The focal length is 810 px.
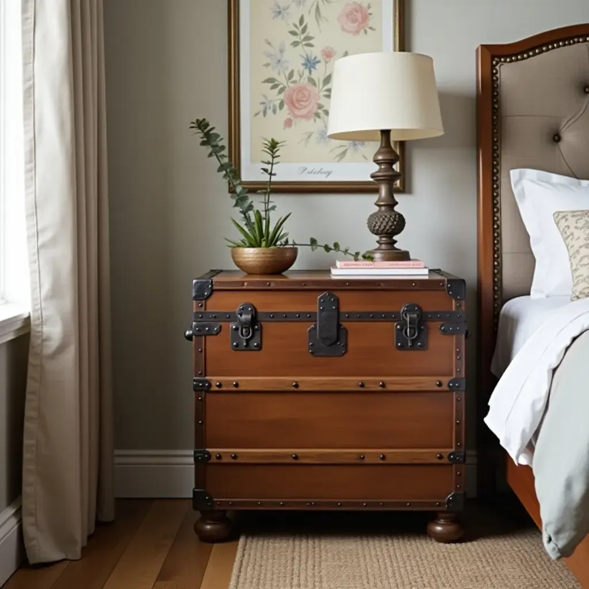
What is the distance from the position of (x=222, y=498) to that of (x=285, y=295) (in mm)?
619

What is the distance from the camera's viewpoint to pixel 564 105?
266cm

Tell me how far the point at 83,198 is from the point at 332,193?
2.90ft

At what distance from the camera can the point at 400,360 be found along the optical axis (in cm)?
231

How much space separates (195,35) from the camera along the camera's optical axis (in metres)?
2.78

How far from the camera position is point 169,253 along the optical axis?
111 inches

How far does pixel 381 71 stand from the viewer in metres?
2.38

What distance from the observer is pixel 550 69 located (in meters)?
2.65

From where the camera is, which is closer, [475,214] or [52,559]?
[52,559]

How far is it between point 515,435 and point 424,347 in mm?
488

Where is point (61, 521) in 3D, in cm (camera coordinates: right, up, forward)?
(-65, -63, 225)

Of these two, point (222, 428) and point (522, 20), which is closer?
point (222, 428)

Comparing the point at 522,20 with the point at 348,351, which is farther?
the point at 522,20

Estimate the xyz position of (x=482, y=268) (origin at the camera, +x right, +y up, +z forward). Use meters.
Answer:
(0.63, 0.09, 2.69)

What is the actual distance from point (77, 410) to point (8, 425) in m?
0.19

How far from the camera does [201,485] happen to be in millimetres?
2342

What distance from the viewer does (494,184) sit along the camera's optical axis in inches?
106

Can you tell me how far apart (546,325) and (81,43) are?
5.04 feet

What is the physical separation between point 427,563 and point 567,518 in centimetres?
84

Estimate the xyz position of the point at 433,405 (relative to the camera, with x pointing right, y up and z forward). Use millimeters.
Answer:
(397, -318, 2312)

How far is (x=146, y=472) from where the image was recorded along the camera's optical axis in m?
2.84
